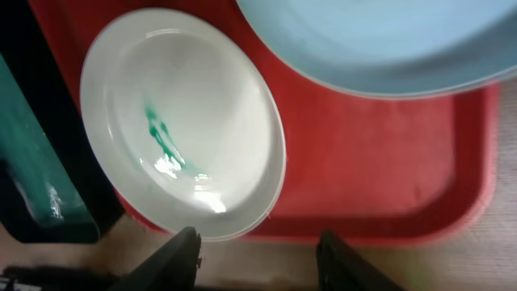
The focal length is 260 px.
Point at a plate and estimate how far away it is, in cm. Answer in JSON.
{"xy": [182, 117], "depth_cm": 22.2}
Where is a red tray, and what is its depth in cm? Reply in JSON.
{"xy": [388, 184], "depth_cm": 17.9}
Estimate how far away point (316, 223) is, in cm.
20.8
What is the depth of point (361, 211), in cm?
19.3
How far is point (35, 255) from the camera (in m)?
0.43
